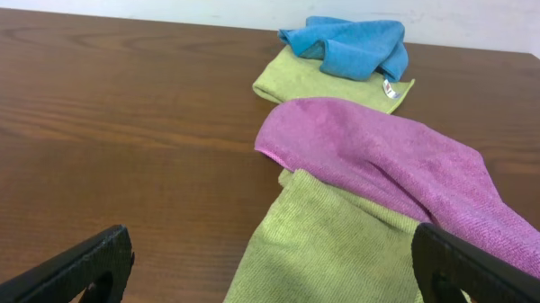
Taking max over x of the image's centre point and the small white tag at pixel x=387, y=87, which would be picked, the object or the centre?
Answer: the object
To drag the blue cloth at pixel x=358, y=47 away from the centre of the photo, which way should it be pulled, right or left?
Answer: right
